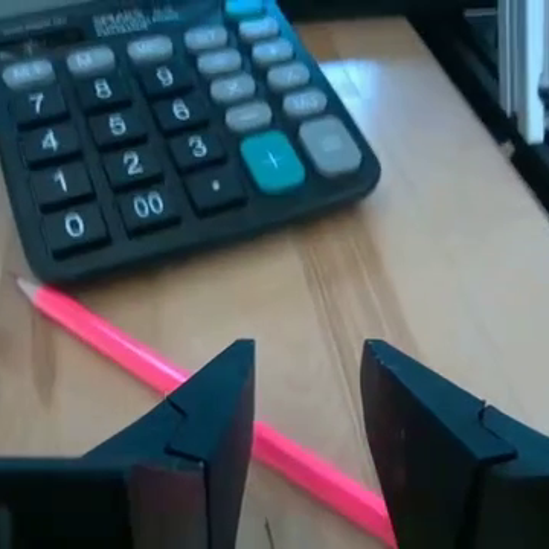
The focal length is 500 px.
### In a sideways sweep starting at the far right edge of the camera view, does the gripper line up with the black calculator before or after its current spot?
after

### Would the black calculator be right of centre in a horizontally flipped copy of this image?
yes

